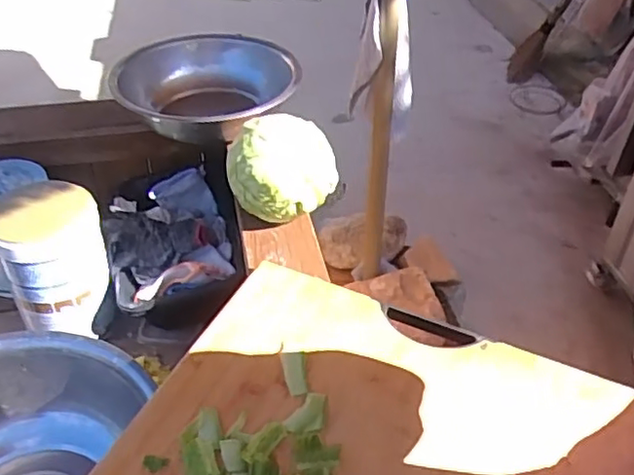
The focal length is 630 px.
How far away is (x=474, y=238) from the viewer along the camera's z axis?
1888 millimetres

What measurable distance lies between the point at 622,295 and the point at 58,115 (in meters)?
1.480

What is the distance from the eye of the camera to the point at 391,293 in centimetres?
106.8

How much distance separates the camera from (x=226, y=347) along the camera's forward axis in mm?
558

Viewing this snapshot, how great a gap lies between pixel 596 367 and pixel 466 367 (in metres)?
1.192

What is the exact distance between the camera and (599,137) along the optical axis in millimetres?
1811

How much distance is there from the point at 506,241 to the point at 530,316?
13.86 inches

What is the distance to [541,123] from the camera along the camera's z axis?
236.7cm

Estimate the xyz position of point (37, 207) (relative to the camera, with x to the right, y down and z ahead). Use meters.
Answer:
(-0.330, -0.035, 0.740)

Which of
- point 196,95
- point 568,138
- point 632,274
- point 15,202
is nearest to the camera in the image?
point 15,202

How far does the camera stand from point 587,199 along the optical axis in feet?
6.554

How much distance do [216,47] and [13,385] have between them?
1.756 feet

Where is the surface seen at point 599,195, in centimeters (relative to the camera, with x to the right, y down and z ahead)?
(88.0, -13.2, 198.2)

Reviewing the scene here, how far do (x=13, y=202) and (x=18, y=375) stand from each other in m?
0.204

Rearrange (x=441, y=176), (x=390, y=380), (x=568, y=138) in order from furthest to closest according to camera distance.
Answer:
(x=441, y=176) > (x=568, y=138) > (x=390, y=380)

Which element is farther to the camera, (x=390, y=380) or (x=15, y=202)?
(x=15, y=202)

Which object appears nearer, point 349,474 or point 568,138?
point 349,474

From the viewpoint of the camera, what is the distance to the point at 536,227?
1.946 m

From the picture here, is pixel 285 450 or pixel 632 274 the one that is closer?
pixel 285 450

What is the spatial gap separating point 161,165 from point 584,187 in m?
1.512

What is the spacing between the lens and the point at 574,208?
199.5cm

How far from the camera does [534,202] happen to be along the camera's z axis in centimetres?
202.2

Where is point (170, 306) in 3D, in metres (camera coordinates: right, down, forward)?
(-0.181, 0.085, 0.780)
